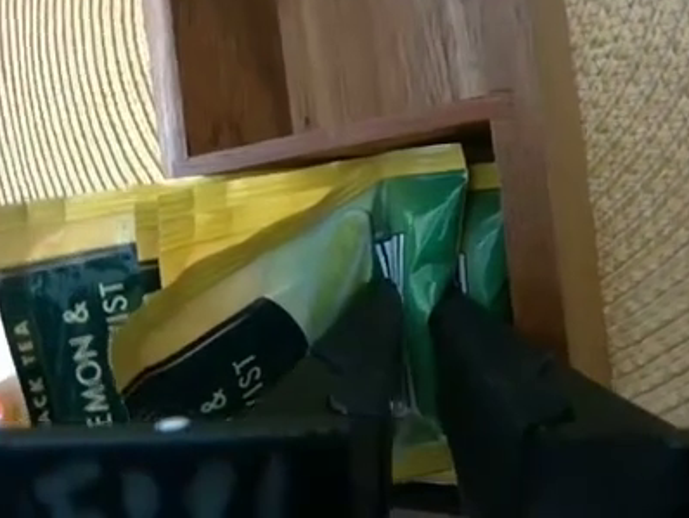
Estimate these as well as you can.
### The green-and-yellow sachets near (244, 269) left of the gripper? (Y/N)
Y.

